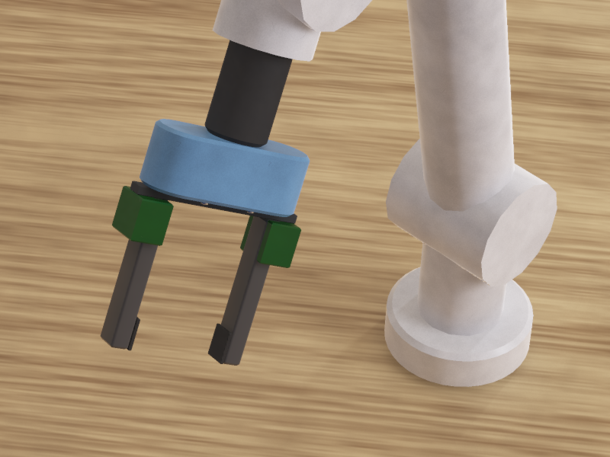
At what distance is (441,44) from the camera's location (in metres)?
1.587

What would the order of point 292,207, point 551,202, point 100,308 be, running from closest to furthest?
point 292,207 → point 551,202 → point 100,308

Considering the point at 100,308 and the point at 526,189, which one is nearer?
the point at 526,189

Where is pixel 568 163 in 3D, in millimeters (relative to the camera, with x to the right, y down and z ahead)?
(224, -55, 2016)

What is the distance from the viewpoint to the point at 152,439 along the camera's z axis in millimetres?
1754

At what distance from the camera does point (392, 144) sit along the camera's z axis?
202.6 centimetres

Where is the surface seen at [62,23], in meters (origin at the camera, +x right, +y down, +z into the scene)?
(-0.218, -0.185, 2.138)

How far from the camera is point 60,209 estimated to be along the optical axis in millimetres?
1946

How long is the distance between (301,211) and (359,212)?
0.157ft

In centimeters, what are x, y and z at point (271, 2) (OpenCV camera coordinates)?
(-2.1, -14.0, 147.0)

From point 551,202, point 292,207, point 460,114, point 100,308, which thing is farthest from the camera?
point 100,308

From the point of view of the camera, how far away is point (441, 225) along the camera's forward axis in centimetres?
172.5

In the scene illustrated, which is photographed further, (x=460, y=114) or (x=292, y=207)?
(x=460, y=114)

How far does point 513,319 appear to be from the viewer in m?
1.815

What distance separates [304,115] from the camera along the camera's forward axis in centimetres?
205.1

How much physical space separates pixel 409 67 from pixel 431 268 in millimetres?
378

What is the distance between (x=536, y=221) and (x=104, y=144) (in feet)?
1.438

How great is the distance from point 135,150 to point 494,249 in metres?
0.413

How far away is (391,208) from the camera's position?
175.6 cm

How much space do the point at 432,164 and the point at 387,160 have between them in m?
0.319

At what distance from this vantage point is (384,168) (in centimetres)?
200.1

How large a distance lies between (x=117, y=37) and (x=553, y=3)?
0.405 metres
